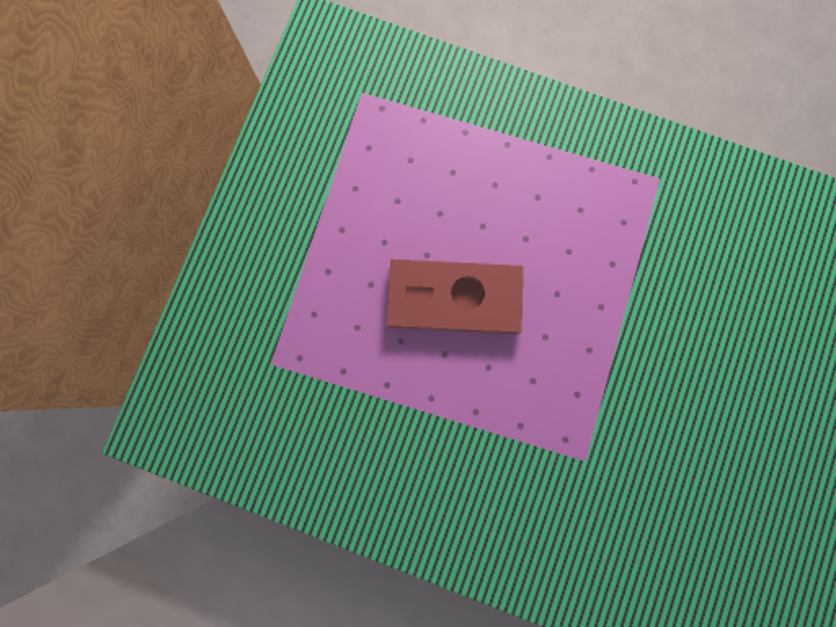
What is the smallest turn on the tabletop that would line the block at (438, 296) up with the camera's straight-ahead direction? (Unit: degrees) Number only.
86
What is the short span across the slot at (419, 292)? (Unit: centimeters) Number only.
1.4
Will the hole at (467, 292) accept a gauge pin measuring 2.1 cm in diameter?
yes
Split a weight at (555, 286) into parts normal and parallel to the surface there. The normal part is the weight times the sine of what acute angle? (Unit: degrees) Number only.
90
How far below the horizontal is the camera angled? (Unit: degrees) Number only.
83
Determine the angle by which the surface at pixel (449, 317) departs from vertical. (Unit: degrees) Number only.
90
